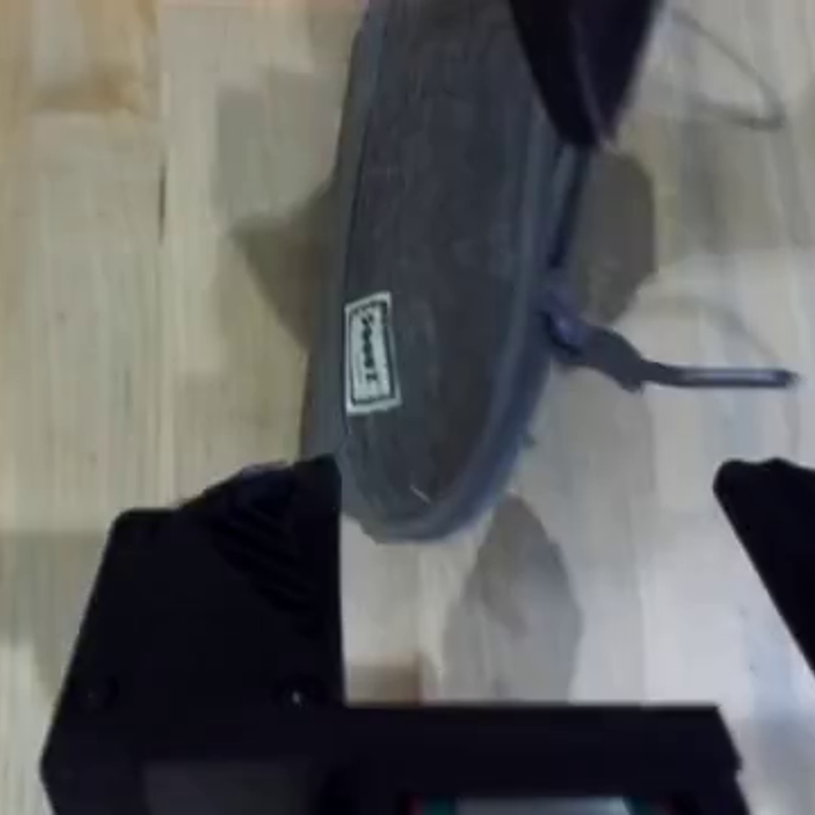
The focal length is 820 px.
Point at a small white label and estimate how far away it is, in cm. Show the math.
Pixel: (374, 388)
Edges: (368, 298), (374, 411)
Size in the image = sqrt((374 - 368)**2 + (411 - 298)**2) = 113 px
Real size ~ 3.6 cm
Distance = focal length * real size / size in the image = 820 * 3.6 / 113 = 26.1 cm
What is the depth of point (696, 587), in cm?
32.8
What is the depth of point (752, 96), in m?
0.39
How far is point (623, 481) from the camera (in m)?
0.33
